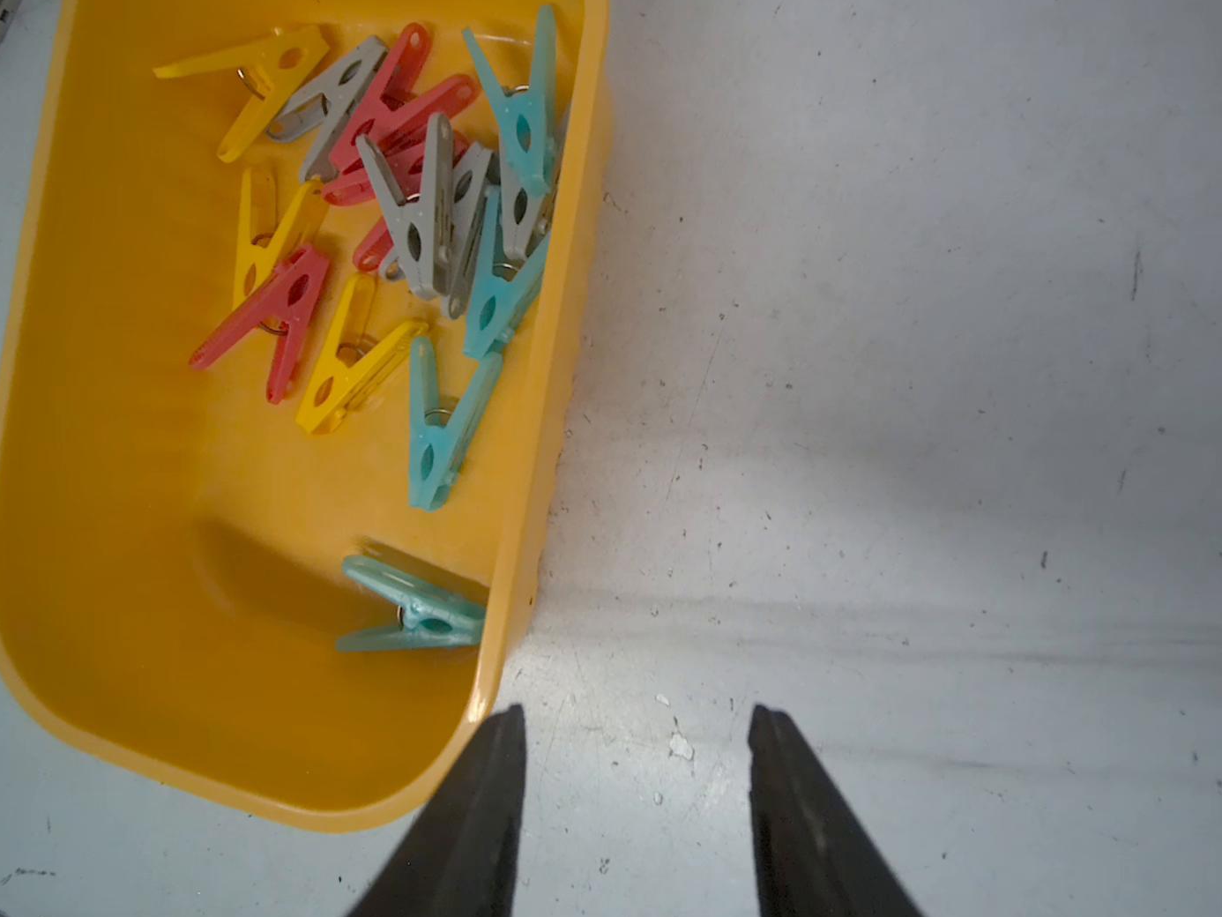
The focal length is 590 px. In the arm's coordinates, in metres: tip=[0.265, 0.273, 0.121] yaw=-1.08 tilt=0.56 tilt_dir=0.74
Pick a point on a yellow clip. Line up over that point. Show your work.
Yellow clip: pixel (273, 63)
Going straight down, the gripper lands at: (692, 594)
Offset right in the picture ≈ -0.149 m
Offset up in the picture ≈ 0.173 m
Picture right, in the arm's axes = (cos(yaw), sin(yaw)) = (cos(-1.08), sin(-1.08)) = (0.471, -0.882)
Picture up, in the arm's axes = (-sin(yaw), cos(yaw)) = (0.882, 0.471)
Move = offset right × picture right + offset up × picture up = -0.149 × (0.471, -0.882) + 0.173 × (0.882, 0.471) = (0.082, 0.213) m
Goal = tip + move = (0.265, 0.273) + (0.082, 0.213) = (0.347, 0.486) m
Distance to move = √(0.082² + 0.213²) = 0.228 m
Lined up before moving (within 0.02 m)? 0.228 ≥ 0.02, so no
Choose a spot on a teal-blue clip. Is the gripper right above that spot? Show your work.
Teal-blue clip: pixel (443, 618)
Going straight down, the gripper lands at: (692, 594)
Offset right in the picture ≈ -0.083 m
Offset up in the picture ≈ -0.009 m
Picture right, in the arm's axes = (cos(yaw), sin(yaw)) = (cos(-1.08), sin(-1.08)) = (0.471, -0.882)
Picture up, in the arm's axes = (-sin(yaw), cos(yaw)) = (0.882, 0.471)
Move = offset right × picture right + offset up × picture up = -0.083 × (0.471, -0.882) + (-0.009) × (0.882, 0.471) = (-0.047, 0.069) m
Goal = tip + move = (0.265, 0.273) + (-0.047, 0.069) = (0.218, 0.342) m
Distance to move = √((-0.047)² + 0.069²) = 0.083 m
Lined up (within 0.02 m)? 0.083 ≥ 0.02, so no
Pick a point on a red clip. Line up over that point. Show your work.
Red clip: pixel (285, 299)
Going straight down, the gripper lands at: (692, 594)
Offset right in the picture ≈ -0.146 m
Offset up in the picture ≈ 0.095 m
Picture right, in the arm's axes = (cos(yaw), sin(yaw)) = (cos(-1.08), sin(-1.08)) = (0.471, -0.882)
Picture up, in the arm's axes = (-sin(yaw), cos(yaw)) = (0.882, 0.471)
Move = offset right × picture right + offset up × picture up = -0.146 × (0.471, -0.882) + 0.095 × (0.882, 0.471) = (0.015, 0.174) m
Goal = tip + move = (0.265, 0.273) + (0.015, 0.174) = (0.280, 0.447) m
Distance to move = √(0.015² + 0.174²) = 0.175 m
Lined up before moving (within 0.02 m)? 0.175 ≥ 0.02, so no
